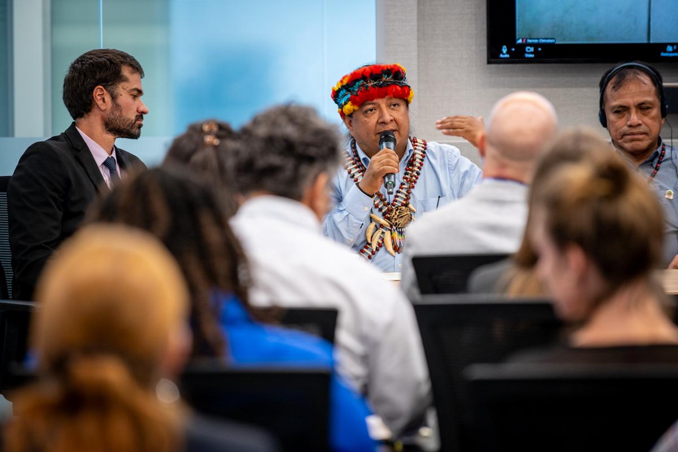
The handheld microphone lies at roughly 4.02 meters from the camera.
Measured in 3D, the distance from the beaded headband located at (370, 87) to the bearded man in black suit located at (74, 160) is 0.94 meters.
The distance of the black over-ear headphones located at (644, 70) from the beaded necklace located at (394, 209) is about 0.97 meters.
From the viewpoint of this photo, the beaded necklace located at (394, 209) is 4.05 meters away.
